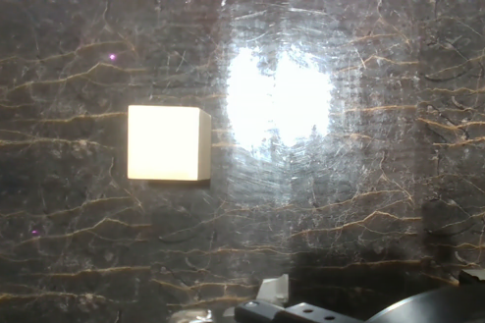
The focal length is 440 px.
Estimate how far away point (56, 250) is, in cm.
42.8
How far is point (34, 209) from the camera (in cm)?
42.8
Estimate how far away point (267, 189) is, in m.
0.426
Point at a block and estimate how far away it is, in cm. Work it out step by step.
Location: (168, 129)
Edge pixels: (169, 106), (169, 180)
Apparent span = 180 - 106 = 74 px
Real span: about 6.0 cm
Depth = focal length * real span / apparent span = 440 * 6.0 / 74 = 35.7 cm
